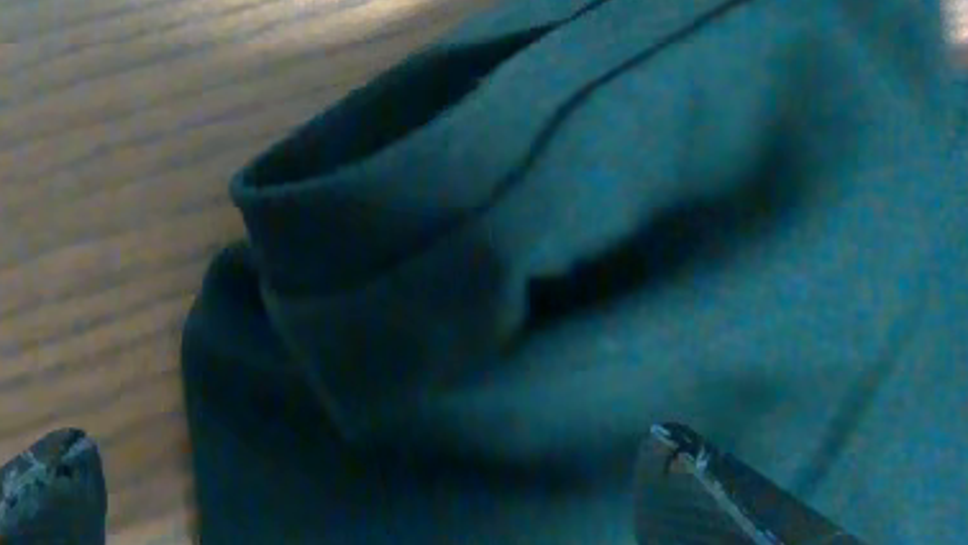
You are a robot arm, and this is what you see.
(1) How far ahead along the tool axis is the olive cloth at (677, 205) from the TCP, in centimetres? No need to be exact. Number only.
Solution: 7
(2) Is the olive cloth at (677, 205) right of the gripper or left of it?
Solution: right
